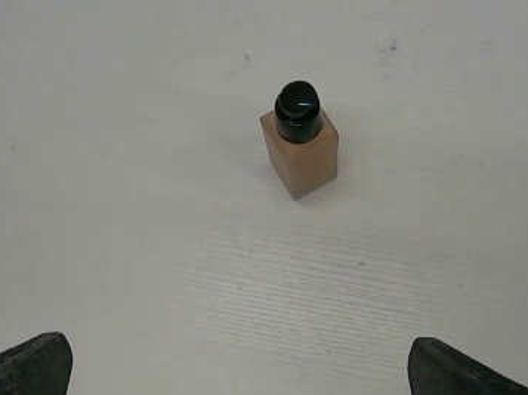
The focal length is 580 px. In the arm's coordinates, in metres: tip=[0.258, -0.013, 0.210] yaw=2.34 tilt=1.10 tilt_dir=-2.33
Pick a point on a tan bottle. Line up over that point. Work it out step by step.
Tan bottle: pixel (303, 156)
Spot straight below the gripper: (281, 380)
Error right in the image ≈ 0.015 m
Error up in the image ≈ 0.111 m
Image right, in the arm's axes = (cos(yaw), sin(yaw)) = (cos(2.34), sin(2.34)) = (-0.696, 0.718)
Image up, in the arm's axes = (-sin(yaw), cos(yaw)) = (-0.718, -0.696)
Move = error right × image right + error up × image up = 0.015 × (-0.696, 0.718) + 0.111 × (-0.718, -0.696) = (-0.090, -0.066) m
Goal = tip + move = (0.258, -0.013) + (-0.090, -0.066) = (0.168, -0.079) m
Distance to move = √((-0.090)² + (-0.066)²) = 0.112 m
Lined up before the move (within 0.02 m)? 0.112 ≥ 0.02, so no
